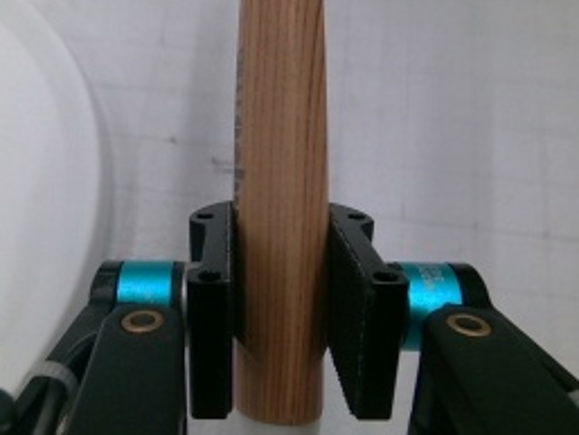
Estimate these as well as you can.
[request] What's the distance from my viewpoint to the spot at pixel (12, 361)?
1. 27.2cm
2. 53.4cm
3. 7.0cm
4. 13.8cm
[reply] 4
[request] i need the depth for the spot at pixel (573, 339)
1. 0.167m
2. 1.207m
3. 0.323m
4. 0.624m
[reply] 1
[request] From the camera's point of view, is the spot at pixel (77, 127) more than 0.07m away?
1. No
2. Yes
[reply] 2
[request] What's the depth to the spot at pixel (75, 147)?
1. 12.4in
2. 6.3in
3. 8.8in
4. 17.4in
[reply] 2
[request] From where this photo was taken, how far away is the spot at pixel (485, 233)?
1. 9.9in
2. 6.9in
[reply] 2
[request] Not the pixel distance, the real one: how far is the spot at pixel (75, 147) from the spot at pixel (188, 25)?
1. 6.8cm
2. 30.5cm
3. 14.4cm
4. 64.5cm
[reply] 1
